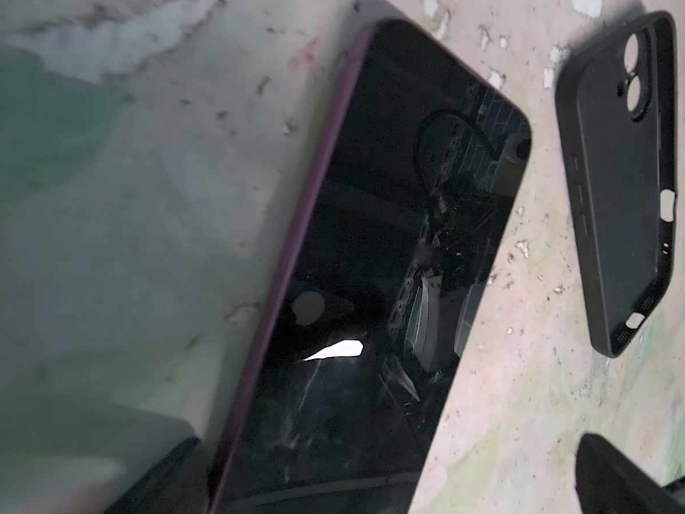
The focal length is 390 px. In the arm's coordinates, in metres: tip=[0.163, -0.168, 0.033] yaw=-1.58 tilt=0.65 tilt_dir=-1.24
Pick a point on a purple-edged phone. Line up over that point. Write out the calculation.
Purple-edged phone: pixel (389, 240)
Where the gripper would land: (342, 406)
Error right in the picture ≈ 0.017 m
Error up in the picture ≈ 0.042 m
Picture right, in the arm's axes = (cos(yaw), sin(yaw)) = (cos(-1.58), sin(-1.58)) = (-0.009, -1.000)
Picture up, in the arm's axes = (-sin(yaw), cos(yaw)) = (1.000, -0.009)
Move = error right × picture right + error up × picture up = 0.017 × (-0.009, -1.000) + 0.042 × (1.000, -0.009) = (0.042, -0.017) m
Target = tip + move = (0.163, -0.168) + (0.042, -0.017) = (0.205, -0.185) m
Distance to move = √(0.042² + (-0.017)²) = 0.045 m
Lined up to begin with (within 0.02 m)? 0.045 ≥ 0.02, so no
